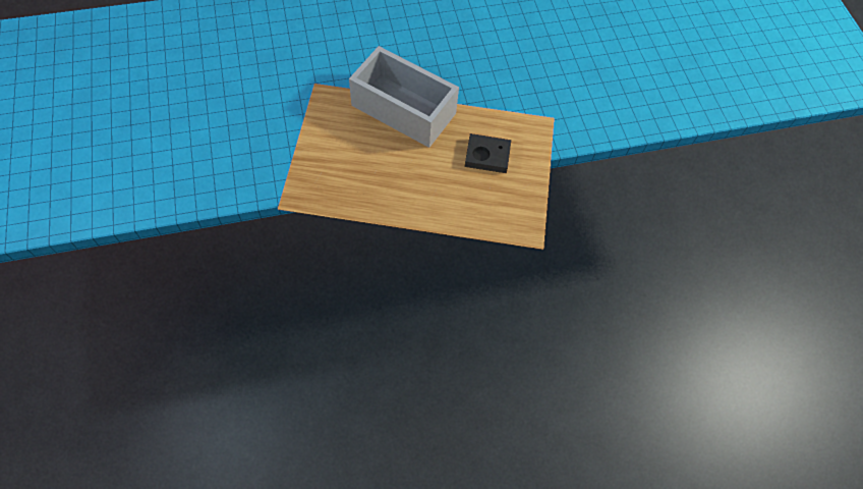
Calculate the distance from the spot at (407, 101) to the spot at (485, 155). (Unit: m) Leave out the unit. 0.174
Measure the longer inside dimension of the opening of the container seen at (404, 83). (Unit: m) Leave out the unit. 0.145
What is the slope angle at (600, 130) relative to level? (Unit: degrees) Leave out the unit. 0
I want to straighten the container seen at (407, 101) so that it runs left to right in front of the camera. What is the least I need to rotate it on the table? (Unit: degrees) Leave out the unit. 32
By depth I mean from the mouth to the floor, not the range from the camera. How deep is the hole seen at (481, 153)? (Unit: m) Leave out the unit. 0.010
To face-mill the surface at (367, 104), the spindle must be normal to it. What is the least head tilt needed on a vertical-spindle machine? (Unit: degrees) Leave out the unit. 90
